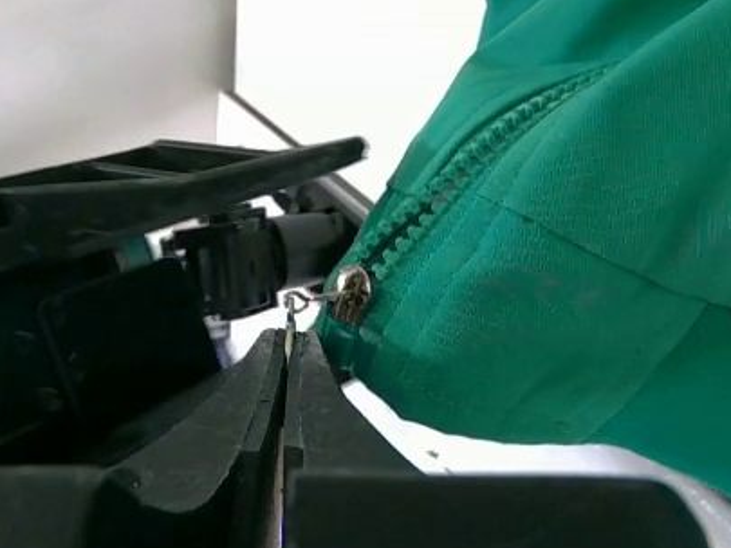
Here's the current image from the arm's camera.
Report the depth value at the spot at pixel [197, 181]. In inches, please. 6.2 inches.
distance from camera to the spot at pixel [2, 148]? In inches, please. 28.0 inches.
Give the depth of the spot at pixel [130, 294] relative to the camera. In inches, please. 7.3 inches.
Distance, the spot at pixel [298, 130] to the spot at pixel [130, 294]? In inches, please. 19.5 inches.
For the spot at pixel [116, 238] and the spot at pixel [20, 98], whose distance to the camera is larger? The spot at pixel [20, 98].
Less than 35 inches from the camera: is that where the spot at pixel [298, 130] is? Yep.
